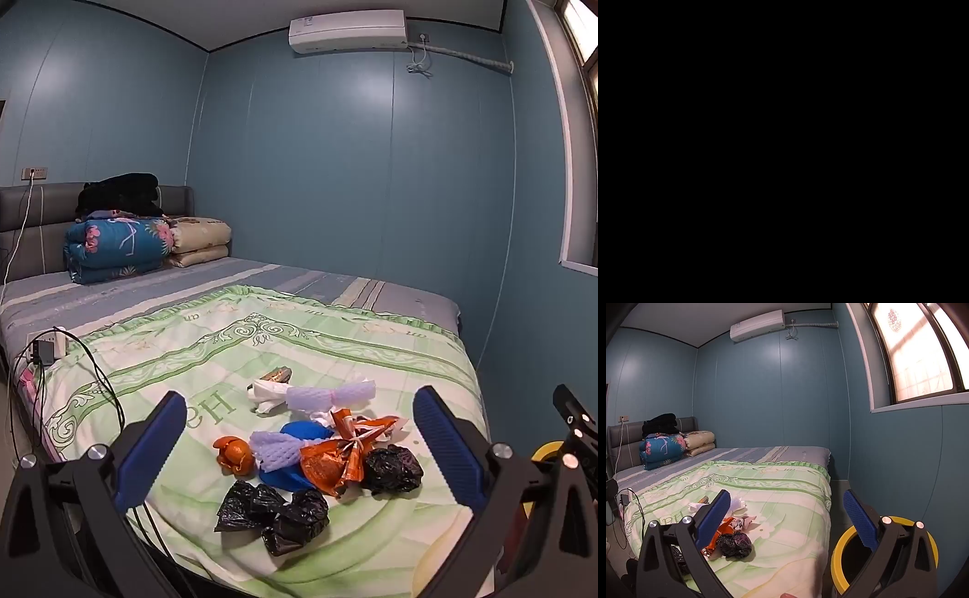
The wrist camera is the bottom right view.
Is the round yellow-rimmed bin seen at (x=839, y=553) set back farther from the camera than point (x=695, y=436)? No
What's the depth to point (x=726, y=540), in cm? 23.8 cm
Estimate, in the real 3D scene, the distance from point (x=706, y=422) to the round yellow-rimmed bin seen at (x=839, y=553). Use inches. 102.0 in
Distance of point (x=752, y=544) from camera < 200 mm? No
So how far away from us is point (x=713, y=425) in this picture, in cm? 211.7 cm
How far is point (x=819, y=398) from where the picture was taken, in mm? 1623 mm
